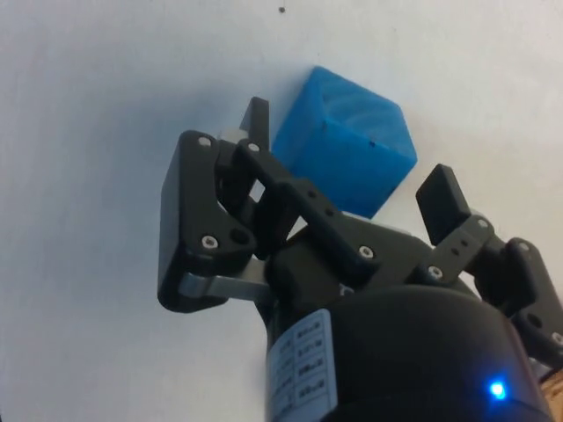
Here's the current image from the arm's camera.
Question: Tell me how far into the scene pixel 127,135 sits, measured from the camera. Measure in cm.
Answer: 27.9 centimetres

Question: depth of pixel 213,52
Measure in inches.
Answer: 9.8 inches

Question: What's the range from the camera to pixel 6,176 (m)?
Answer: 0.297 metres

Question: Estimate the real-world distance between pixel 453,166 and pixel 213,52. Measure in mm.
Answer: 140 millimetres

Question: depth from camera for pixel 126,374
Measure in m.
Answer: 0.419 metres

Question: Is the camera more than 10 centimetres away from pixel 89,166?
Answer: yes

